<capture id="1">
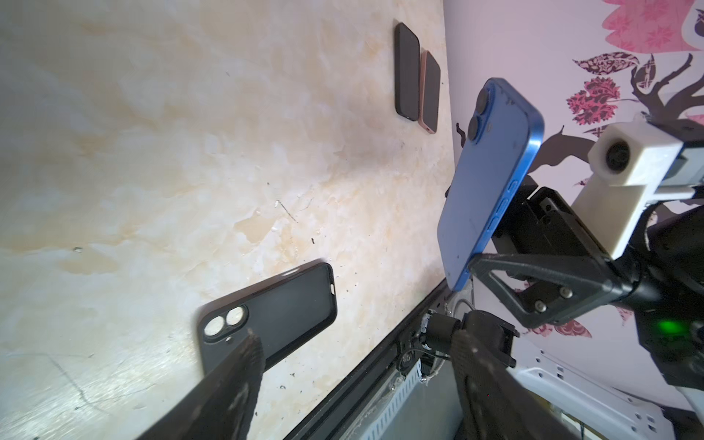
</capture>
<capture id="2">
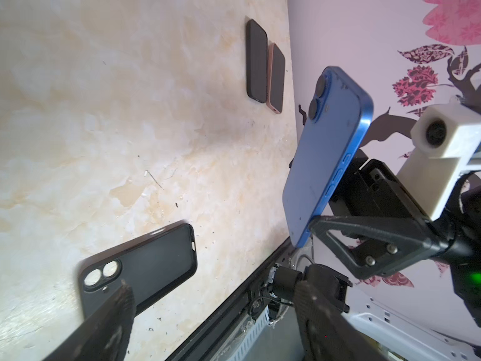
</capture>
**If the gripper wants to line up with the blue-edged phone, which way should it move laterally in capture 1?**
right

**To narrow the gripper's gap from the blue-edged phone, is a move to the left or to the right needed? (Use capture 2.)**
right

